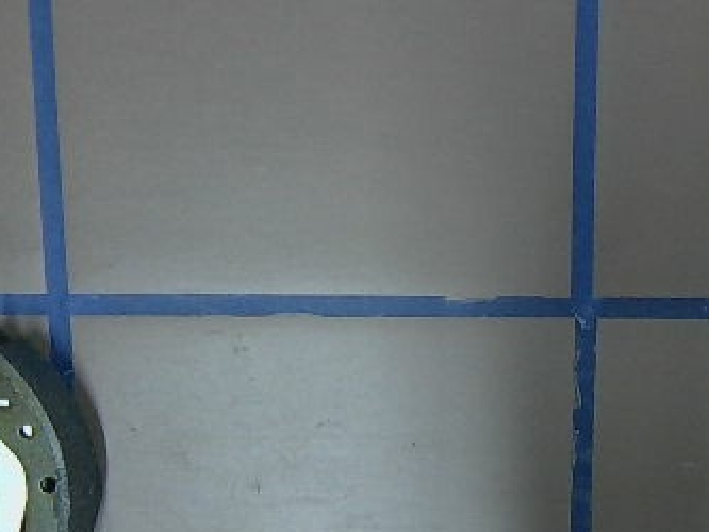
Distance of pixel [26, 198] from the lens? approx. 18.4 inches
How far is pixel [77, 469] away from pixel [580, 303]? approx. 9.3 inches
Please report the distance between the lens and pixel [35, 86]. approx. 18.2 inches
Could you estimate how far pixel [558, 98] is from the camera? approx. 17.2 inches
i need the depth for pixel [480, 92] approx. 17.4 inches
